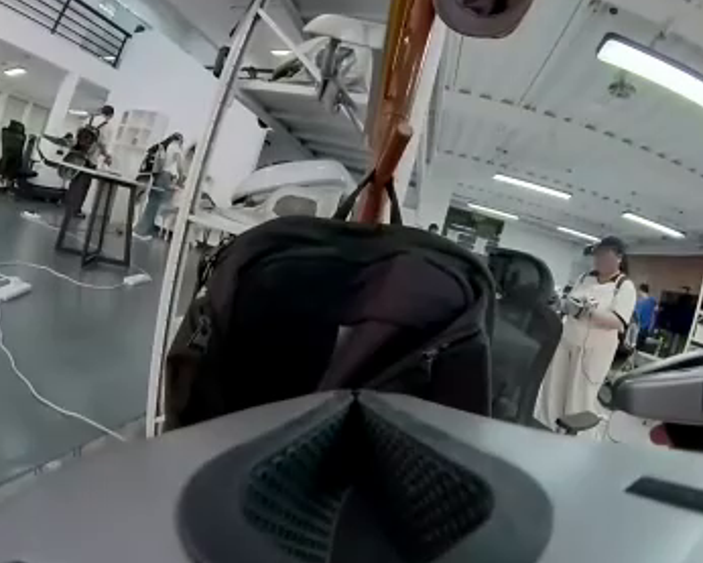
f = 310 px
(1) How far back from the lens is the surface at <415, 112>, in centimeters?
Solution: Roughly 65.1 centimeters.
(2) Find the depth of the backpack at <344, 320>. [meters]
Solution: Approximately 0.265 meters.
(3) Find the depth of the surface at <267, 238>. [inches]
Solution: Estimated at 9.7 inches.
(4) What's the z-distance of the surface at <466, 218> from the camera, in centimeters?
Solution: 459.9 centimeters or so.
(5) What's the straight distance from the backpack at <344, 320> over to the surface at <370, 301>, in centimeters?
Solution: That's roughly 2.8 centimeters.
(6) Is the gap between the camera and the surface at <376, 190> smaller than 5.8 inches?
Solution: no
